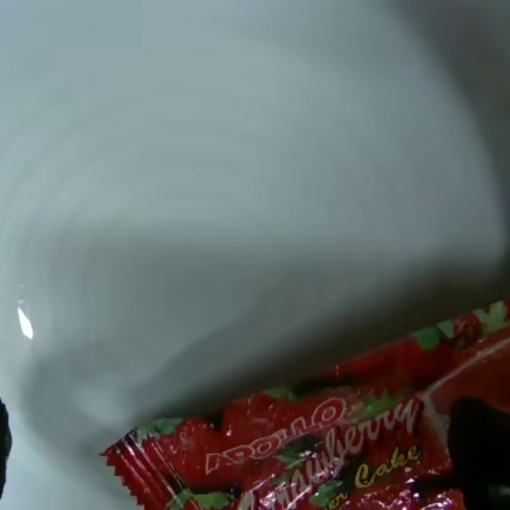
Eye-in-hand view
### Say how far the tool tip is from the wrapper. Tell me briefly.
That's about 2.1 centimetres.

